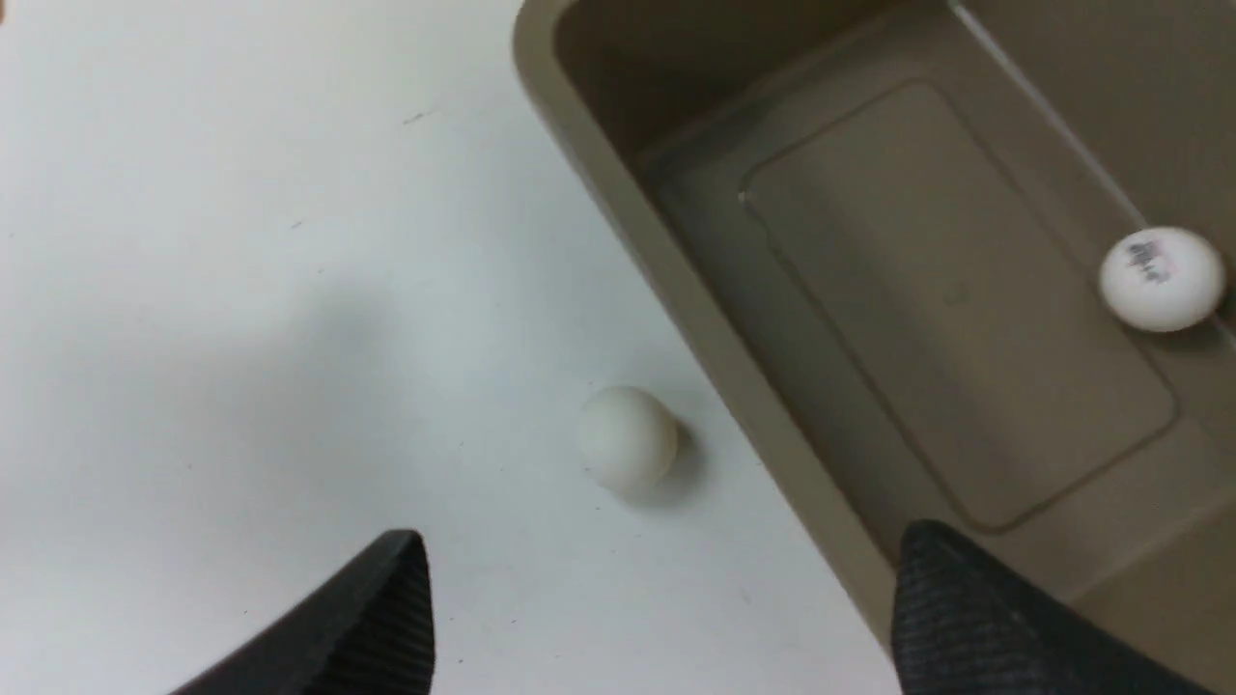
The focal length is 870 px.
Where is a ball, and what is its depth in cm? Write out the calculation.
Position in the image: (1161, 273)
Opposite edges: (1162, 227), (1162, 331)
Apparent size = 331 - 227 = 104 px
Real size ≈ 3.9 cm
Depth = focal length * real size / apparent size = 870 * 3.9 / 104 = 32.6 cm
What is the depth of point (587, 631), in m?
0.333
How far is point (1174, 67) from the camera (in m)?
0.310
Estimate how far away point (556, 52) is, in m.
0.296
